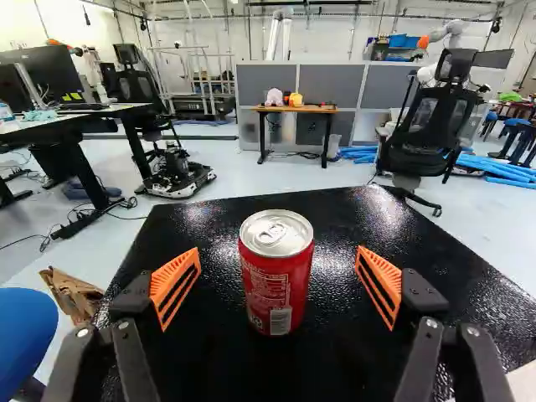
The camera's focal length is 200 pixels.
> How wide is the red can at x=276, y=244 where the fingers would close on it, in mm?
50 mm wide.
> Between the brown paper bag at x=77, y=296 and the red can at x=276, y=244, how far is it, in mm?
Somewhere around 1047 mm.
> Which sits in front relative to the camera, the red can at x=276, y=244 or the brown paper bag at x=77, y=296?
The red can is nearer.
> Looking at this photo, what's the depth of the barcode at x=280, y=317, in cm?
Estimated at 16.5 cm.
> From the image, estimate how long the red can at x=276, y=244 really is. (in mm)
Somewhere around 114 mm.
